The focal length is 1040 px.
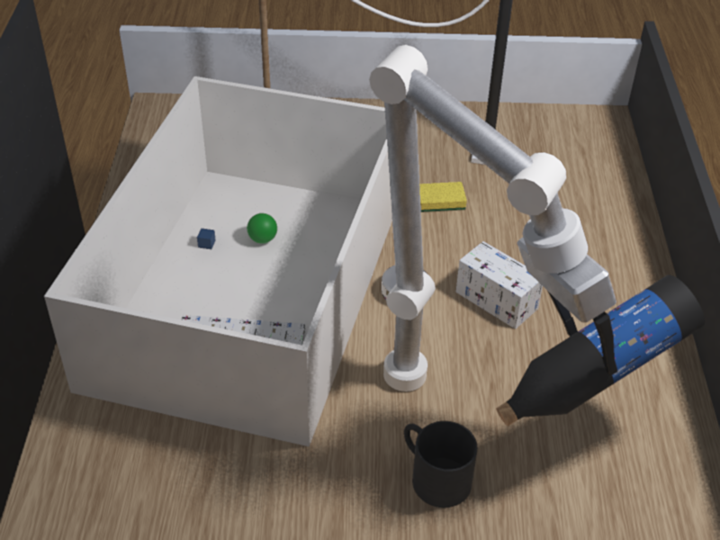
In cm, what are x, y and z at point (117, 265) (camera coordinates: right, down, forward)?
(-40.5, -0.7, 173.5)

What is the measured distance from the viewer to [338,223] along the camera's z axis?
1976 mm

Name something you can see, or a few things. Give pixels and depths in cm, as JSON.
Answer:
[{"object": "ball", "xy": [262, 228], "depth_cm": 189.2}, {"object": "mug", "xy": [442, 454], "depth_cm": 158.1}]

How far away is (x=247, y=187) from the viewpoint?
2.049m

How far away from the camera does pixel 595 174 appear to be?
2.103 metres

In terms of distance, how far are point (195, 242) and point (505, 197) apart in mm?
608

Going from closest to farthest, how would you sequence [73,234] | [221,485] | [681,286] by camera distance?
1. [681,286]
2. [221,485]
3. [73,234]

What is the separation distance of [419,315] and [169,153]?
58.5cm

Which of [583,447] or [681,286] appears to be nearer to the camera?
[681,286]

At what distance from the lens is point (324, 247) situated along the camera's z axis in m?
1.928

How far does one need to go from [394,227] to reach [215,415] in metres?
0.417

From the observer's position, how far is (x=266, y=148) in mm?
2003

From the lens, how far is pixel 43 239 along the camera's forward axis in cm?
226.7

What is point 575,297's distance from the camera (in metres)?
1.289

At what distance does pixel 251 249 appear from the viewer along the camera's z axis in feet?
6.297

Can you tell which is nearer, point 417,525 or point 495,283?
point 417,525

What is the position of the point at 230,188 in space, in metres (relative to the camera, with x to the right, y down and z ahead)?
(-0.254, -0.160, 2.046)

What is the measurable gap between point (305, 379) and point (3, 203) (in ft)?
2.779
